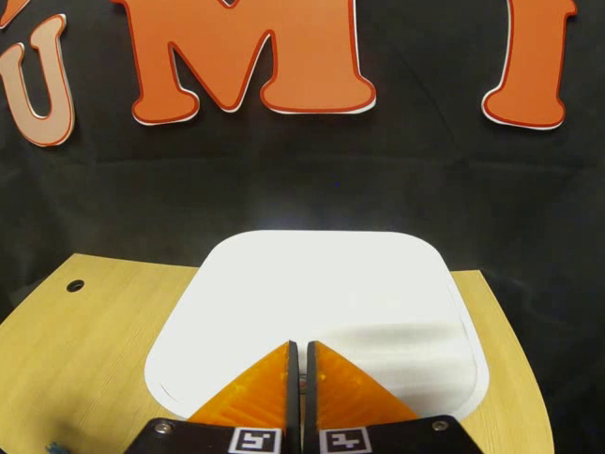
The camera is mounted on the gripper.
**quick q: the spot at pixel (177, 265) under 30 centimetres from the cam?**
no

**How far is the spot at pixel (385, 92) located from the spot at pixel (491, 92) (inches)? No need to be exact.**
5

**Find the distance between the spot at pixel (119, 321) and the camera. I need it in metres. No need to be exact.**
0.49

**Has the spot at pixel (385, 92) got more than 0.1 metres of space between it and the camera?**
yes

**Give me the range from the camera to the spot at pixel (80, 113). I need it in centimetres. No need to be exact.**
34

